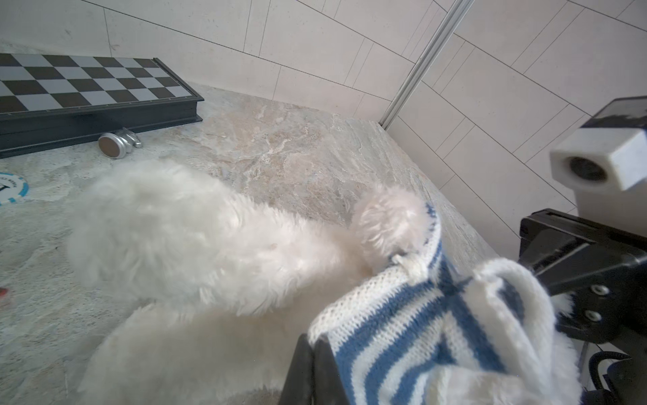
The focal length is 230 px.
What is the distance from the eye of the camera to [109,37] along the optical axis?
0.402m

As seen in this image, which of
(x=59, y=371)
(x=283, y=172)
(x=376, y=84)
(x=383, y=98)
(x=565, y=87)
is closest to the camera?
(x=59, y=371)

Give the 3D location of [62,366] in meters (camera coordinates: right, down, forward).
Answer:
(-0.186, 0.104, 0.167)

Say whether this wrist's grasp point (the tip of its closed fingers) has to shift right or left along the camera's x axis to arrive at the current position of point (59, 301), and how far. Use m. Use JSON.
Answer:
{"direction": "left", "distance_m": 0.210}

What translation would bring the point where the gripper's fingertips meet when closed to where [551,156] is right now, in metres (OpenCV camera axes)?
(0.156, -0.087, 0.052)

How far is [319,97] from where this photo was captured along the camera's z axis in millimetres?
678

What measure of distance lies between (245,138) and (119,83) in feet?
0.622

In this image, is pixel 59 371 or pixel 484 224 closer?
pixel 59 371

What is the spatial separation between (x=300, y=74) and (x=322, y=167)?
0.287m

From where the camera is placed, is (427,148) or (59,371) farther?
(427,148)

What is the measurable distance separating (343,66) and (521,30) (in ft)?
1.438

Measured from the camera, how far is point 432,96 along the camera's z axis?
73.8 centimetres

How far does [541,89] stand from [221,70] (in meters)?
0.761

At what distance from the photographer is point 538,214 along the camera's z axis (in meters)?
0.197

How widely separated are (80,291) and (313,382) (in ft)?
0.788

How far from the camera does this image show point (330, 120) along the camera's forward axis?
65.8 centimetres

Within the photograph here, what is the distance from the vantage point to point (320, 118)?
0.639 metres

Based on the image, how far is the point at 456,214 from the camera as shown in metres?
0.632

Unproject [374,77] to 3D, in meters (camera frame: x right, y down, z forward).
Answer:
(0.196, -0.408, 0.716)

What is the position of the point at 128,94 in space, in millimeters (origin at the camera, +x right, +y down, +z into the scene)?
(-260, -161, 321)

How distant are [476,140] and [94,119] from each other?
84.3 centimetres

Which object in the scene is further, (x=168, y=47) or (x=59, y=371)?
(x=168, y=47)

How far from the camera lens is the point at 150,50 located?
438mm

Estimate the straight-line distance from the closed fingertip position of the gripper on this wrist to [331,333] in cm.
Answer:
2.0

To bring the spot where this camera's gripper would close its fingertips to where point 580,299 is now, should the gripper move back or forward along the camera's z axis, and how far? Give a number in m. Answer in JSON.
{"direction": "forward", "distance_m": 0.062}

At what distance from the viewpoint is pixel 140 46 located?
428 millimetres

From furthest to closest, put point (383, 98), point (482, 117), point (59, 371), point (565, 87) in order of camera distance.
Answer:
point (383, 98) → point (482, 117) → point (565, 87) → point (59, 371)
